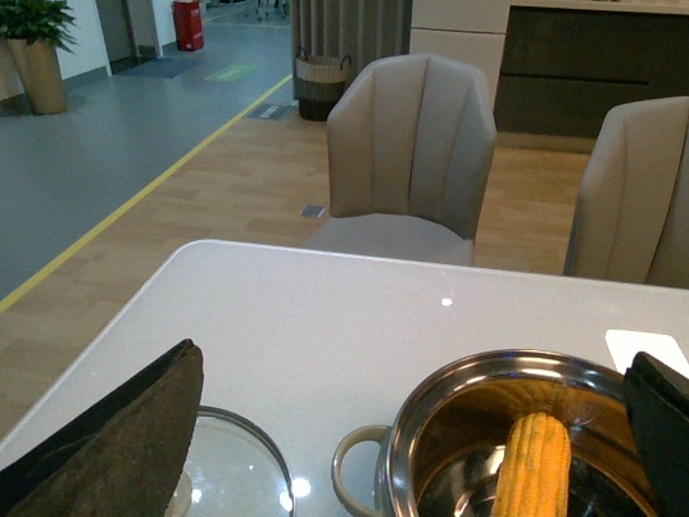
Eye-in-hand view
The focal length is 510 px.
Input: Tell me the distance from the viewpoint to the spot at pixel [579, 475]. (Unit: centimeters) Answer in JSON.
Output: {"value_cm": 40.5}
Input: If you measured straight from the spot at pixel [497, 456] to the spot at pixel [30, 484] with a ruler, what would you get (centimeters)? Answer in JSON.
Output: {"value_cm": 41.8}
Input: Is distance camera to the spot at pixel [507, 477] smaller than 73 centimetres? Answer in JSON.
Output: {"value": true}
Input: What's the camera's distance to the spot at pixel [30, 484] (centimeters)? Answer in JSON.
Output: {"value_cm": 6.4}
